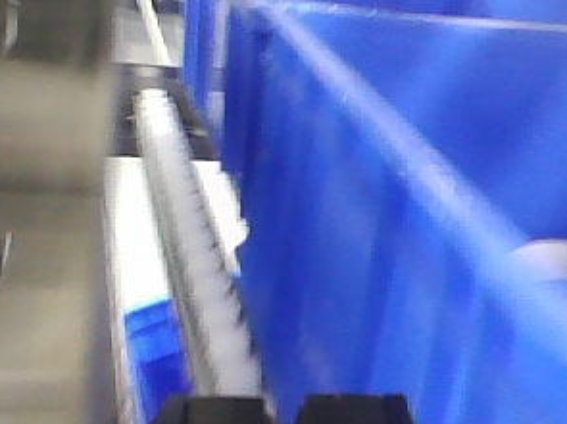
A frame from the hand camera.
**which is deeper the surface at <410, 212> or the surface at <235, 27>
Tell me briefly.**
I'd go with the surface at <235, 27>.

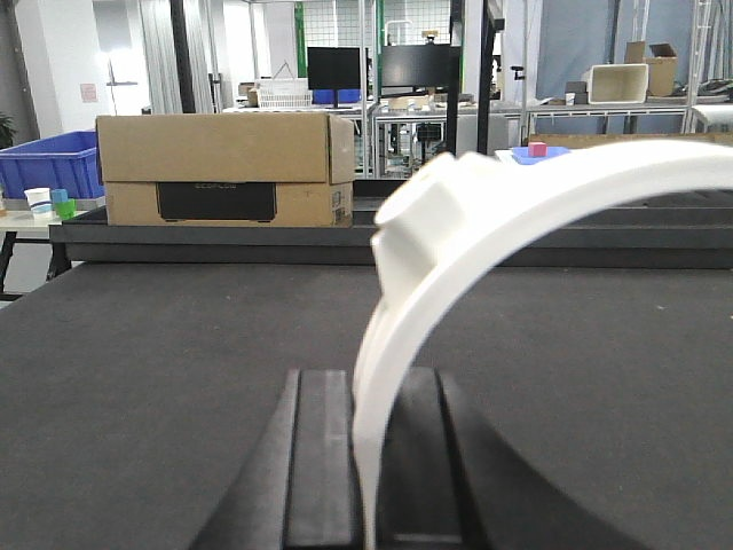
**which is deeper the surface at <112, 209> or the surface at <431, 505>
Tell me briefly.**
I'd go with the surface at <112, 209>.

